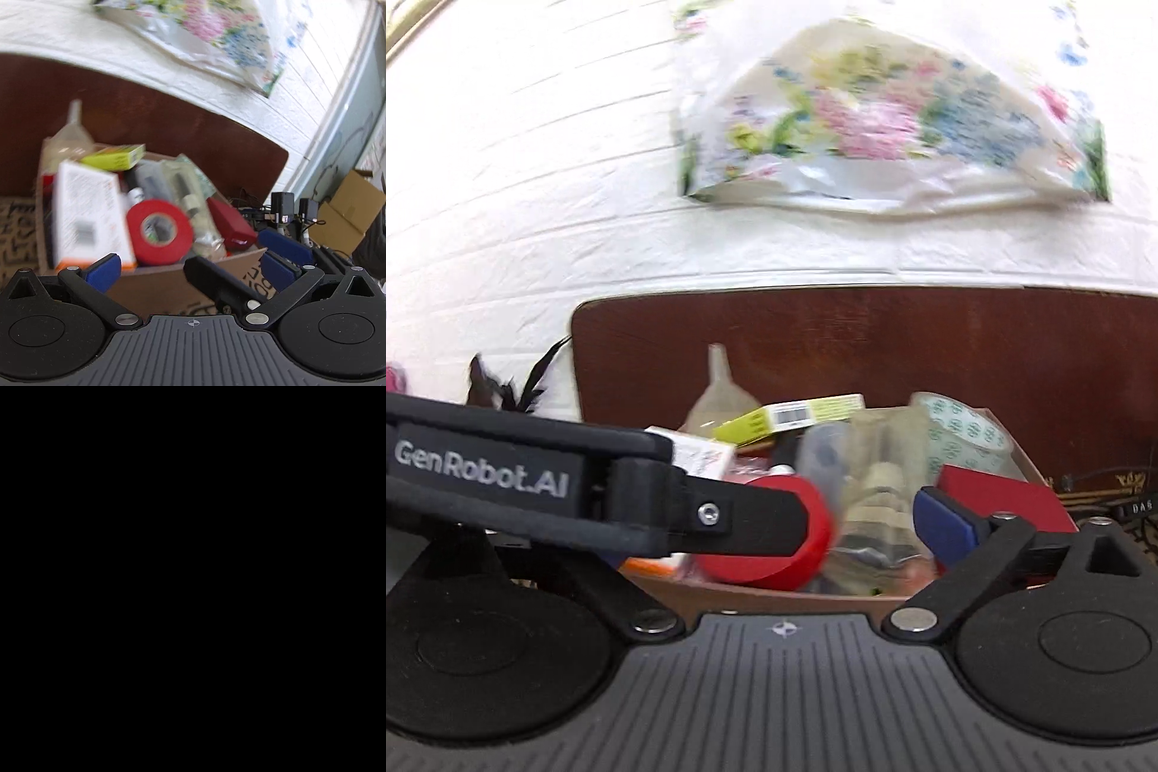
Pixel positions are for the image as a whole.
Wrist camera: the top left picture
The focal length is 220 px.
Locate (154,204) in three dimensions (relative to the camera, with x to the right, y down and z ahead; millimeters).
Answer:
(-41, 13, 238)

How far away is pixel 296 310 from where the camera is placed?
6.0cm

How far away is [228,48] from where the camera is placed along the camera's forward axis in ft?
1.226

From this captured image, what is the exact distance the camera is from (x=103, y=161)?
0.852 feet

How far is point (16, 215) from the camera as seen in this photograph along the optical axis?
281 millimetres

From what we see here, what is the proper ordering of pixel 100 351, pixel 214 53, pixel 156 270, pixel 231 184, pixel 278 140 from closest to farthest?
pixel 100 351 < pixel 156 270 < pixel 214 53 < pixel 231 184 < pixel 278 140

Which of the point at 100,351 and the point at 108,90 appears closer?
the point at 100,351

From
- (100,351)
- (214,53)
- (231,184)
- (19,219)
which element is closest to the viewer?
(100,351)

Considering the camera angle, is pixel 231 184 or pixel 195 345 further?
pixel 231 184

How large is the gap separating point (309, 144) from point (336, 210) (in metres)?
0.618

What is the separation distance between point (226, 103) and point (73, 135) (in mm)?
363

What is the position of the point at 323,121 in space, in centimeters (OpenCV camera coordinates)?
(56.4, -31.3, 80.2)

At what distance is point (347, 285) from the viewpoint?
69 mm

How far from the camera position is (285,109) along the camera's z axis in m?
0.629

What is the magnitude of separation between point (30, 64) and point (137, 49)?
0.186 meters

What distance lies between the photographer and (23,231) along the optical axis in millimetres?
265

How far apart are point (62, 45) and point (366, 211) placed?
1520mm

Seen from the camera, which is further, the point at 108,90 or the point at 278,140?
the point at 278,140

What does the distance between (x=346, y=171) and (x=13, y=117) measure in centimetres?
173.1

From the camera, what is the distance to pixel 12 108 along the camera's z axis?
244mm

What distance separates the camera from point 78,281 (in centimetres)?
7.9

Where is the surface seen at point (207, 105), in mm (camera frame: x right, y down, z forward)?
(32, -200, 477)

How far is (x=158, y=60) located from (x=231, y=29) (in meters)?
0.155
